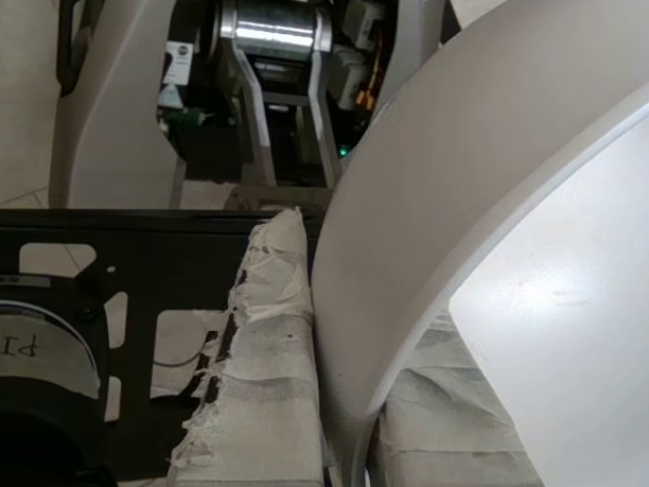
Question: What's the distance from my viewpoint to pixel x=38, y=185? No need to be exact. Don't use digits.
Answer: One thousand one hundred sixty-two millimetres.

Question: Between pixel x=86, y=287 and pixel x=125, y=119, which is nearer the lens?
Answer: Pixel x=86, y=287.

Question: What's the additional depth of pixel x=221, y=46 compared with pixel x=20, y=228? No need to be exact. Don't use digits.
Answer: Six hundred sixteen millimetres.

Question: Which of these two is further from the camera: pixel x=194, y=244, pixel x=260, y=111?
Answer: Pixel x=260, y=111.

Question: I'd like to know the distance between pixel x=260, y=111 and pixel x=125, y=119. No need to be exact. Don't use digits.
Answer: One hundred eighty-one millimetres.

